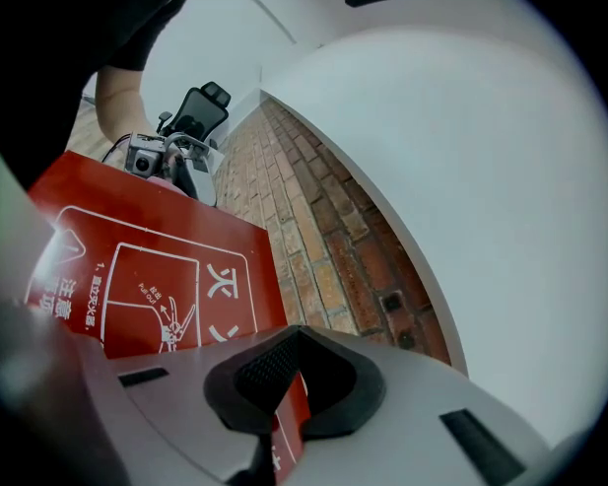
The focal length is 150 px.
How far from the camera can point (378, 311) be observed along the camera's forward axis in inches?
10.26

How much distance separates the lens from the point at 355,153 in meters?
0.24

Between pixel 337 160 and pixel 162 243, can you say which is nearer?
pixel 162 243

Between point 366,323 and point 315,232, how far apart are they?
0.26 metres

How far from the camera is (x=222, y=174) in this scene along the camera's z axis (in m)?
1.06

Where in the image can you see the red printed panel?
(157, 279)

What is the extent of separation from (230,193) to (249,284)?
87.2cm

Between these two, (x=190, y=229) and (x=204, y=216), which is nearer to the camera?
(x=190, y=229)

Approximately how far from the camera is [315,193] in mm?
451

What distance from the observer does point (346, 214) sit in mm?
373

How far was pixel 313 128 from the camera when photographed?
37.7cm

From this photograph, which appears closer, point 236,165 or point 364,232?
point 364,232

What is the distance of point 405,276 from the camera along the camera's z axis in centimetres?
25.6

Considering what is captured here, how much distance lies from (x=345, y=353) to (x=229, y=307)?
0.244ft

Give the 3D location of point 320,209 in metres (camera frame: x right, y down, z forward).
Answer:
(0.048, -0.096, 0.420)

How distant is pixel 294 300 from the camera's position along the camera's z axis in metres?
0.37

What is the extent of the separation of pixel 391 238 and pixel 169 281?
35.1cm

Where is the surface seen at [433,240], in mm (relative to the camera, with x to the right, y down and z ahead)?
(146, -6, 139)
